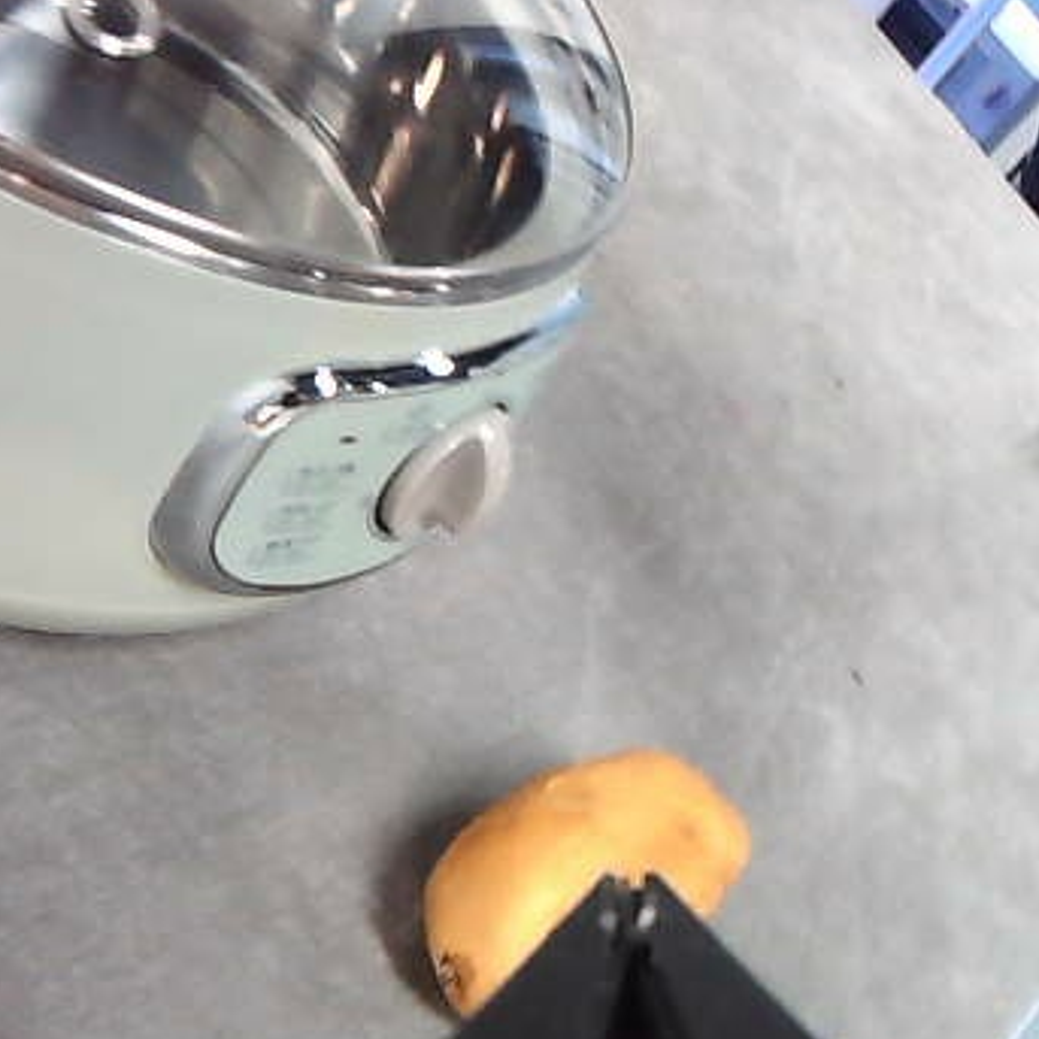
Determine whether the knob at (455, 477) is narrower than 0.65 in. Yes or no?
no
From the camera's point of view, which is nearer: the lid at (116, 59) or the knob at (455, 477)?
the knob
